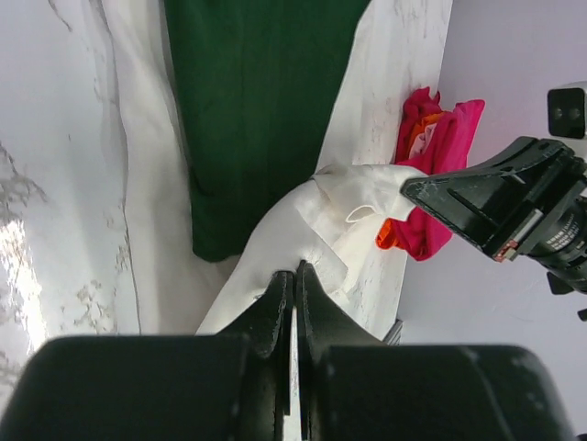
- point (x=274, y=139) rearward offset from point (x=93, y=96): 8.7 cm
- point (x=528, y=214) compared to point (x=32, y=107), nearer: point (x=32, y=107)
- measured depth of point (x=500, y=139): 67.2 cm
- distance from camera to point (x=460, y=96): 69.1 cm
- point (x=256, y=127) z distance from camera: 22.5 cm
- point (x=528, y=214)–point (x=256, y=127) distance: 21.2 cm
